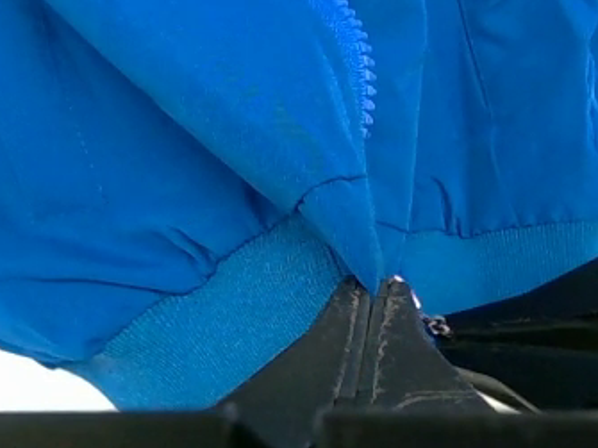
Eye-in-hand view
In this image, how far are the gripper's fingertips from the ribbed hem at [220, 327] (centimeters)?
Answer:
7.2 centimeters
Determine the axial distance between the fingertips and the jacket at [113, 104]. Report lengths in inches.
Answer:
3.2 inches
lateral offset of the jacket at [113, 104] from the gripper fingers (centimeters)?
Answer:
left 8.4 centimeters
